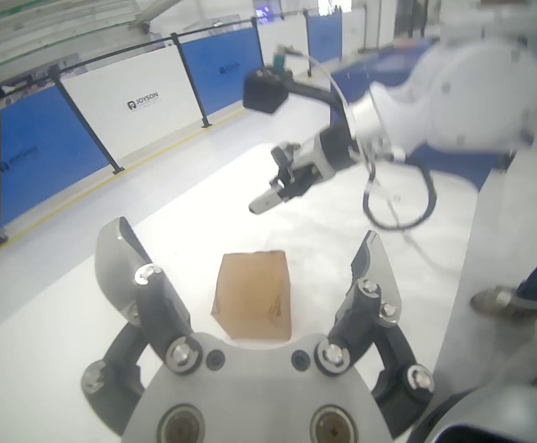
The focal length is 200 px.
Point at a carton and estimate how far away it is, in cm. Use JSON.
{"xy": [251, 293], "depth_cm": 21.4}
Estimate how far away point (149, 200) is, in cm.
187.4
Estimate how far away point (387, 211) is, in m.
0.368
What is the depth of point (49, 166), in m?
2.024
